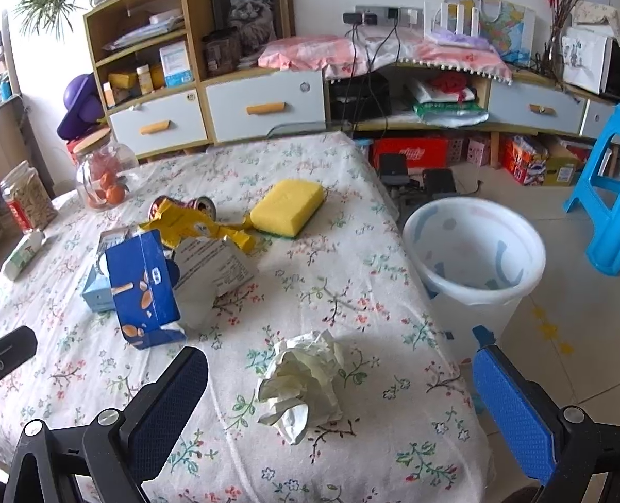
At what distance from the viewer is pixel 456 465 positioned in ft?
0.546

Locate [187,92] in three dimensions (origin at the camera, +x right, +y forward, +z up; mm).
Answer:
(-399, 870, 503)

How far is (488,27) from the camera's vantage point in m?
0.877

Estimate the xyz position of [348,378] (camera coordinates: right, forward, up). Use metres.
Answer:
(0.029, 0.231, -0.099)

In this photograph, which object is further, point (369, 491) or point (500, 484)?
point (500, 484)

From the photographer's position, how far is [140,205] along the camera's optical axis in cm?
48.1

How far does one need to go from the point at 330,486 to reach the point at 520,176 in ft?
3.945

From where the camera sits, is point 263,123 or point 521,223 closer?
point 521,223

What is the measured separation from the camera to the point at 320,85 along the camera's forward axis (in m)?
0.860

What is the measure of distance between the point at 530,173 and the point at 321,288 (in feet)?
3.491

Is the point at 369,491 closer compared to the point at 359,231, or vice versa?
the point at 369,491

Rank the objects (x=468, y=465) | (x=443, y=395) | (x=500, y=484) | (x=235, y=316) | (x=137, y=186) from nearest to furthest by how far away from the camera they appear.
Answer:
(x=468, y=465) → (x=443, y=395) → (x=235, y=316) → (x=500, y=484) → (x=137, y=186)

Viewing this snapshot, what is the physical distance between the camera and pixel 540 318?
0.574 metres

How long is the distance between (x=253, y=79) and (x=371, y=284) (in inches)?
31.91

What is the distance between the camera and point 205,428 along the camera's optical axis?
0.210 metres

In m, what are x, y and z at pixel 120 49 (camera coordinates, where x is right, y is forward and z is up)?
(-0.657, 0.764, 0.672)

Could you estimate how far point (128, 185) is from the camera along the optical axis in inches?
20.93

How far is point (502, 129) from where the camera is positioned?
926 millimetres

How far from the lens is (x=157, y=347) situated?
274 millimetres

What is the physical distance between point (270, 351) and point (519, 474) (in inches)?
19.30

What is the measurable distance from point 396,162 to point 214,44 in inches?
27.80

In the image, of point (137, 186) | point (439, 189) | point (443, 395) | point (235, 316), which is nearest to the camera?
point (443, 395)

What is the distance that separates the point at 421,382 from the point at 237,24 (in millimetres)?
1237
